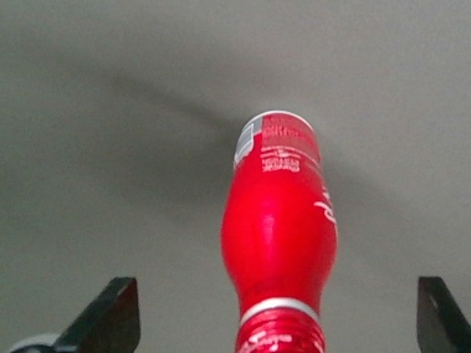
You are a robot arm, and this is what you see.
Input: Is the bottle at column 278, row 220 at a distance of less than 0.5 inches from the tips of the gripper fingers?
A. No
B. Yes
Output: A
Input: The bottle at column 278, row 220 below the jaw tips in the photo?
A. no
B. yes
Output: A
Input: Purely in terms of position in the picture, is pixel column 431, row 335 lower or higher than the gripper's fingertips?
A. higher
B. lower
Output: B
